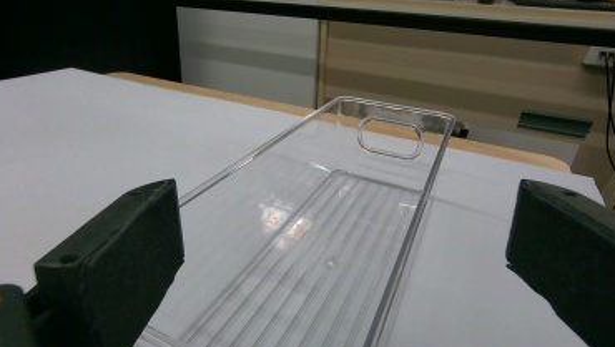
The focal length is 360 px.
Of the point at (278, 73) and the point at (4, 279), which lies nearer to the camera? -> point at (4, 279)
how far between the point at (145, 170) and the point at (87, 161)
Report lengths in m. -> 0.060
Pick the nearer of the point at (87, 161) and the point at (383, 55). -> point at (87, 161)
